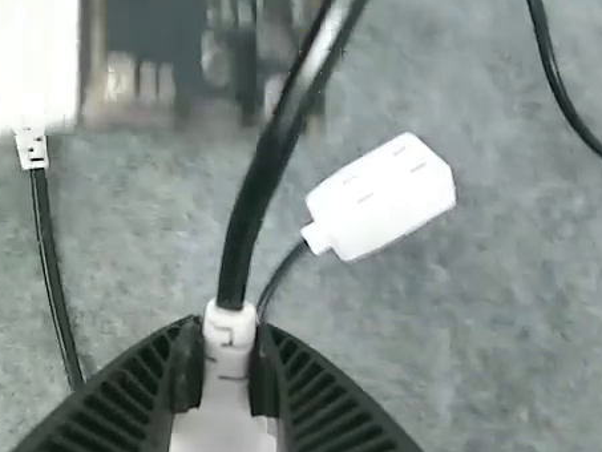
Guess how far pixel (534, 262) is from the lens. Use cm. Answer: 25.9cm
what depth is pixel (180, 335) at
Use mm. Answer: 120mm
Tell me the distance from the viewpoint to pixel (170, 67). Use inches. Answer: 9.2in
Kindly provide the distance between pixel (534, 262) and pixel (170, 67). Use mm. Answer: 170mm
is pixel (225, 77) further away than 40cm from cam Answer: no
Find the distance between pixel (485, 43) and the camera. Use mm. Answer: 255mm
